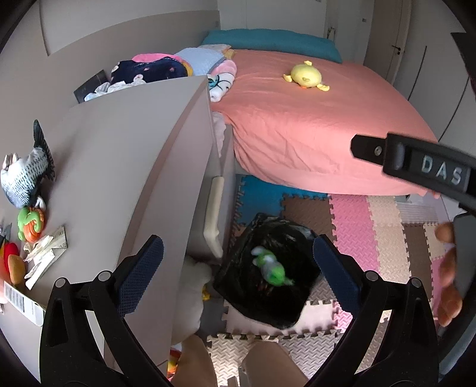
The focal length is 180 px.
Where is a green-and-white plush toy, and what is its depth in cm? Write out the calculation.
Location: (271, 267)
Opposite edges: (261, 274), (279, 262)
Span in the image = √((279 - 261)² + (274 - 262)²) = 22 px
True span ≈ 8.9 cm
Depth = focal length × true span / span in the image = 180 × 8.9 / 22 = 72.8 cm
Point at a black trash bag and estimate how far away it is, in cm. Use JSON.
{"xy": [285, 309], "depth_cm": 59.4}
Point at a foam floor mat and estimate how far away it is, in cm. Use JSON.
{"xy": [383, 238], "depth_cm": 81.1}
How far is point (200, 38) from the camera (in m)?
1.32
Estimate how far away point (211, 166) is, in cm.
51.4
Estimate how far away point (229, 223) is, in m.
0.83
